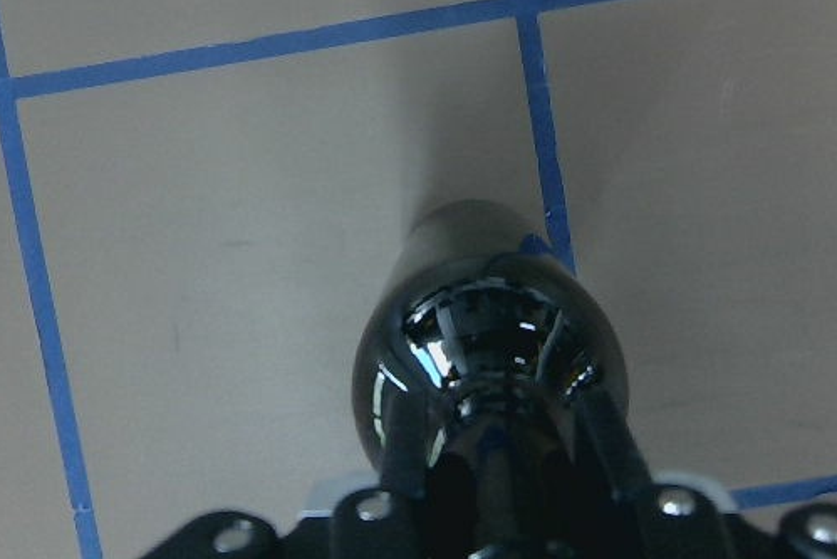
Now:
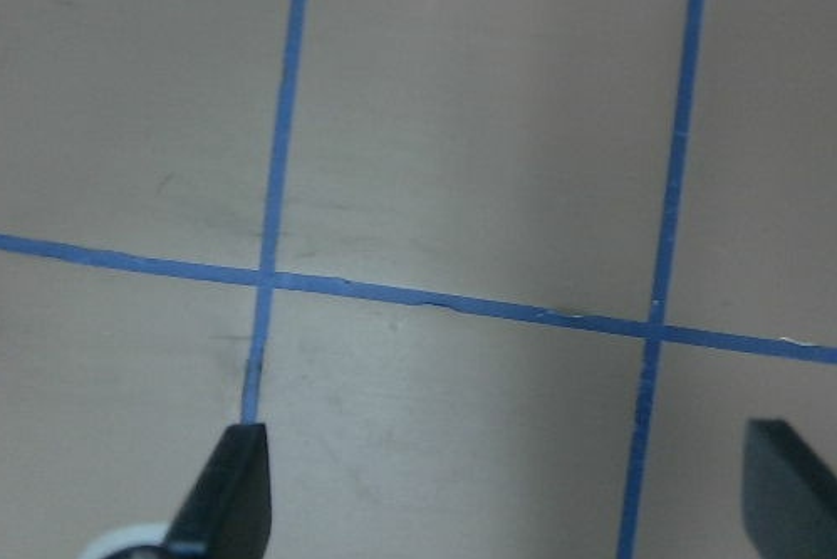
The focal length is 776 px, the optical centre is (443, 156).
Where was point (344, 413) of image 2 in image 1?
out of view
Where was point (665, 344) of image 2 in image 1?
out of view
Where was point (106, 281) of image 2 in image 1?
out of view
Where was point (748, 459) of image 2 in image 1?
on the gripper
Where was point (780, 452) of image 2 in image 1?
on the gripper
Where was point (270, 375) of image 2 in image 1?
out of view
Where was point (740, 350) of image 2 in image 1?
out of view
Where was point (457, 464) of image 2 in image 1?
out of view
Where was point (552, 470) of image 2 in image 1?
out of view
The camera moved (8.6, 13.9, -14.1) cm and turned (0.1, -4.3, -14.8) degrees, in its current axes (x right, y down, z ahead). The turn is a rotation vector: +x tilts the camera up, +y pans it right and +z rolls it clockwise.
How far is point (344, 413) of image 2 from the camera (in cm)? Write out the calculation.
Match in image 1: out of view, so can't triangulate
Depth by eye: about 50.5 cm
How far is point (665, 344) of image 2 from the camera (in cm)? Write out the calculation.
Match in image 1: out of view, so can't triangulate
Depth by eye: about 48.0 cm
